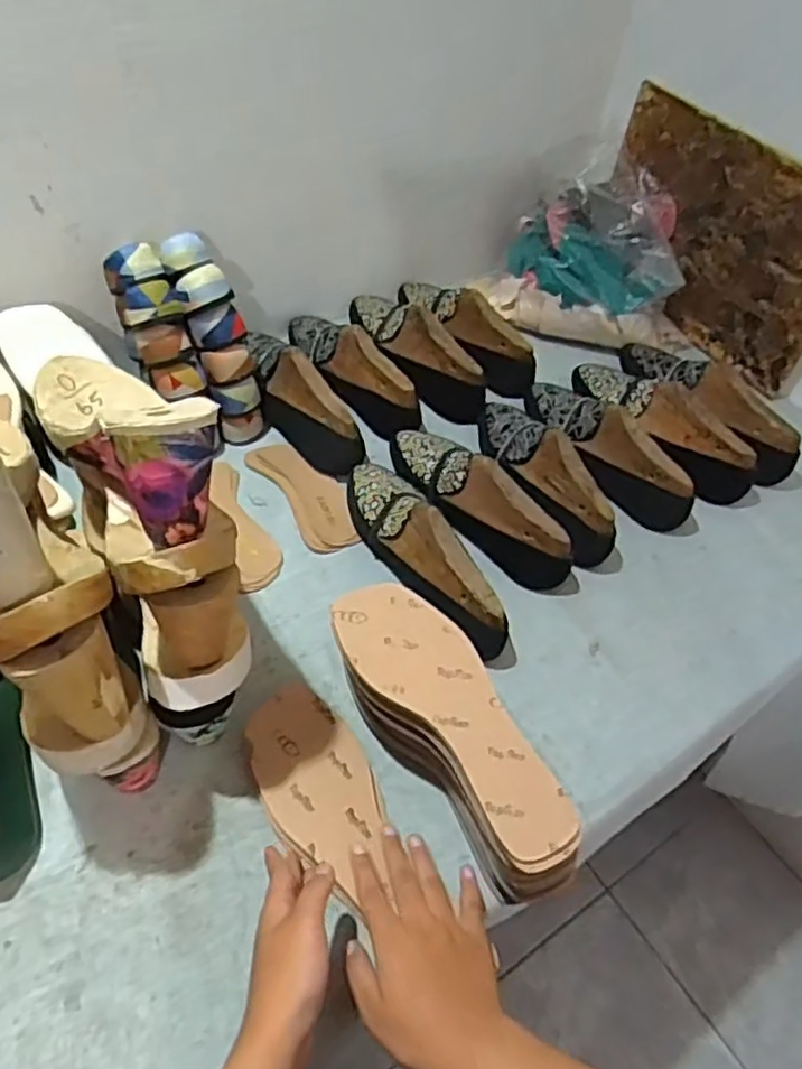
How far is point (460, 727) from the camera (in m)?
0.554
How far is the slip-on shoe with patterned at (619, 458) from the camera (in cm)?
85.6
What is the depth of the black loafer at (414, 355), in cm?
93.7
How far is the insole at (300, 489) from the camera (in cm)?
81.0
